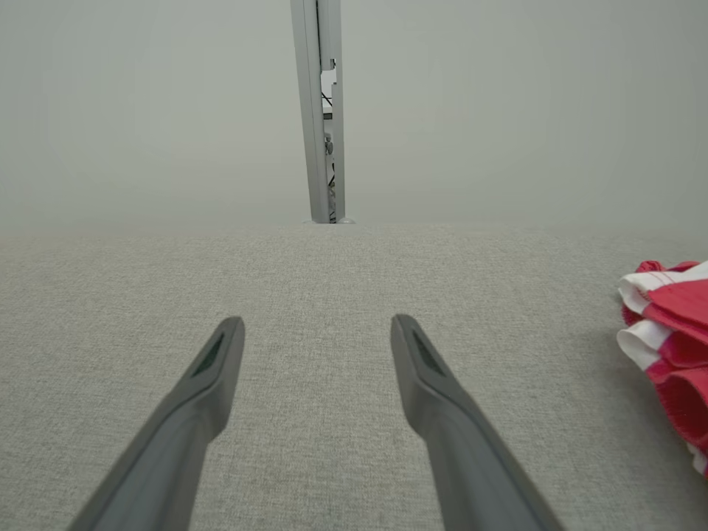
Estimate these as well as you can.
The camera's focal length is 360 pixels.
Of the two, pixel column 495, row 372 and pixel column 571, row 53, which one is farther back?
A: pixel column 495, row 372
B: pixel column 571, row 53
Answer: B: pixel column 571, row 53
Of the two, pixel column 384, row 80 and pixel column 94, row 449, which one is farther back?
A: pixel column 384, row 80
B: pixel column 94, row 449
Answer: A: pixel column 384, row 80
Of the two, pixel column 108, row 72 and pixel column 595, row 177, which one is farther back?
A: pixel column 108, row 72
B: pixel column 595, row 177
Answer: B: pixel column 595, row 177
